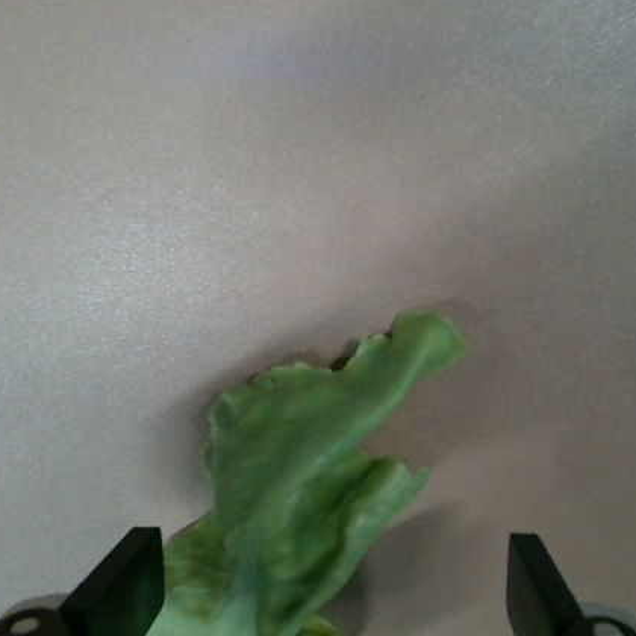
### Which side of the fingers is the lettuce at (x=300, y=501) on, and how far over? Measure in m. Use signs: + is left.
0.007

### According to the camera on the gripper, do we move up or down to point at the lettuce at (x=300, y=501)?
up

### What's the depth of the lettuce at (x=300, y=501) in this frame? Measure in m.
0.144

